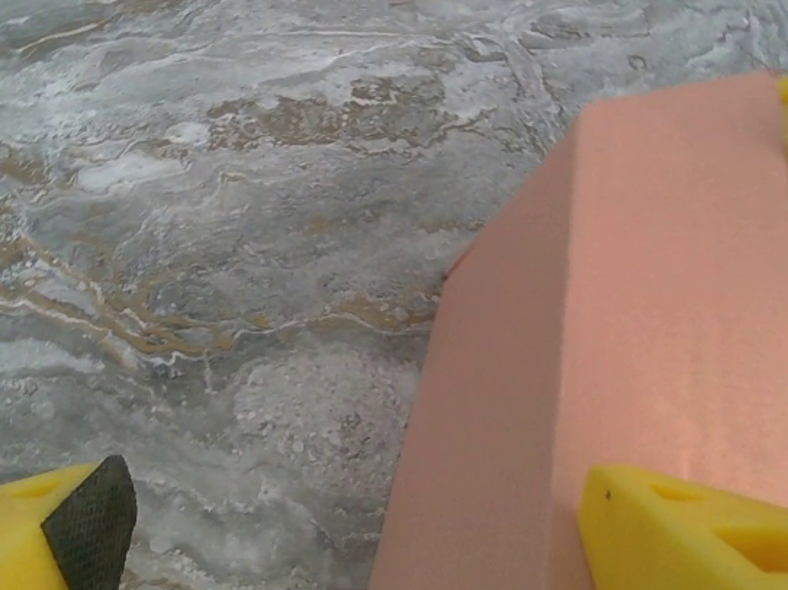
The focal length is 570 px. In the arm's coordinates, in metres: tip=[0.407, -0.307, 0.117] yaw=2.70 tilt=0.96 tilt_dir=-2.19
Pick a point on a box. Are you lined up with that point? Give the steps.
Box: at (627, 368)
Where the gripper would land, going straight down: (274, 538)
Error right in the image ≈ 0.051 m
Error up in the image ≈ 0.023 m
Image right, in the arm's axes = (cos(yaw), sin(yaw)) = (cos(2.70), sin(2.70)) = (-0.904, 0.427)
Image up, in the arm's axes = (-sin(yaw), cos(yaw)) = (-0.427, -0.904)
Move = error right × image right + error up × image up = 0.051 × (-0.904, 0.427) + 0.023 × (-0.427, -0.904) = (-0.056, 0.001) m
Target = tip + move = (0.407, -0.307) + (-0.056, 0.001) = (0.351, -0.306) m
Distance to move = √((-0.056)² + 0.001²) = 0.056 m
Lined up (within 0.02 m)? 0.056 ≥ 0.02, so no
